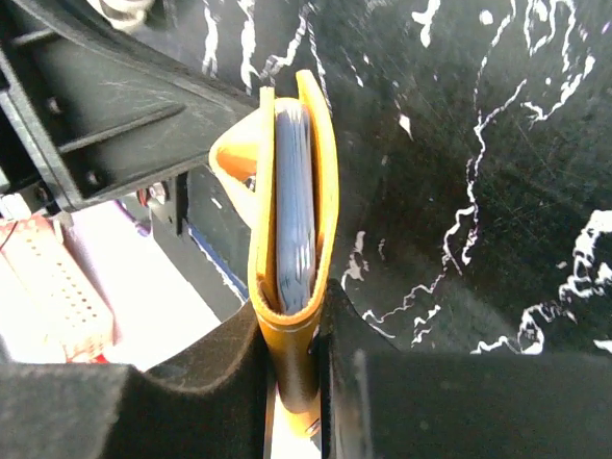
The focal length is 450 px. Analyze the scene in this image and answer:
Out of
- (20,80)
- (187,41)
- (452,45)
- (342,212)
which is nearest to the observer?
(452,45)

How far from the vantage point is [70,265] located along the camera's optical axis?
0.708m

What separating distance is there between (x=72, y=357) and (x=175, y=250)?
0.402m

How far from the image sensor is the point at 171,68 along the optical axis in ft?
0.566

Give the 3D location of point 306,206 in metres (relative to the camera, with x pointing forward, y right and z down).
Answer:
(0.104, 0.000, -0.005)

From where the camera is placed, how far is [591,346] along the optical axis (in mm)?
130

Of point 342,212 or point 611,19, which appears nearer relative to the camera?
point 611,19

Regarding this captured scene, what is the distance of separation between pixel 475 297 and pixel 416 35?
0.297 feet

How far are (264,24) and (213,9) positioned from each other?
0.044 m

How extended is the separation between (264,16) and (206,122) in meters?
0.059

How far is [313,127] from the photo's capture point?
0.381ft

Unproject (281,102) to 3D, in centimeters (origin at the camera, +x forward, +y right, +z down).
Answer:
(11.6, -0.6, -3.2)

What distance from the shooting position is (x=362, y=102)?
0.559 feet

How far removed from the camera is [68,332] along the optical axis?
0.645 metres

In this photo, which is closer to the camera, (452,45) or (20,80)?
(452,45)

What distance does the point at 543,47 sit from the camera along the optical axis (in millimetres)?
116

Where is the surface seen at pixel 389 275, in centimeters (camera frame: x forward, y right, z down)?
(18.8, 3.5, 1.9)

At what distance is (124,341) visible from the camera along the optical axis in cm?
67.3

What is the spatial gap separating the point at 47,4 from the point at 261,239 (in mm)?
124

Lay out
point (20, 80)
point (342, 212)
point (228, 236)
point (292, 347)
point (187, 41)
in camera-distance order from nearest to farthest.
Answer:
point (292, 347), point (20, 80), point (342, 212), point (187, 41), point (228, 236)

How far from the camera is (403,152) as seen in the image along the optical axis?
0.532 ft

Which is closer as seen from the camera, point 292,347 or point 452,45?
point 292,347

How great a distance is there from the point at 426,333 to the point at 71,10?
0.184 m
